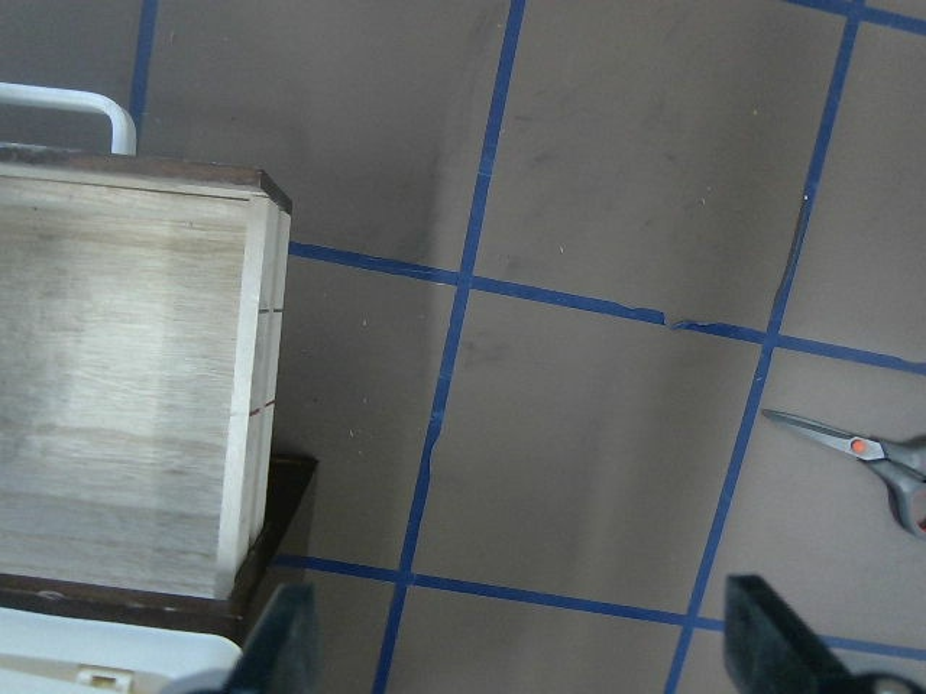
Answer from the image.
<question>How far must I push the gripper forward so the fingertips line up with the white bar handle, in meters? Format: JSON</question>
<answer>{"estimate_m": 0.20}</answer>
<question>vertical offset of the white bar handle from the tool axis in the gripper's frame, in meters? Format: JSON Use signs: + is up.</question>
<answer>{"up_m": 0.16}</answer>
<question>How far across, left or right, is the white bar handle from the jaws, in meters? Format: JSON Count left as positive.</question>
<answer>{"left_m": 0.20}</answer>
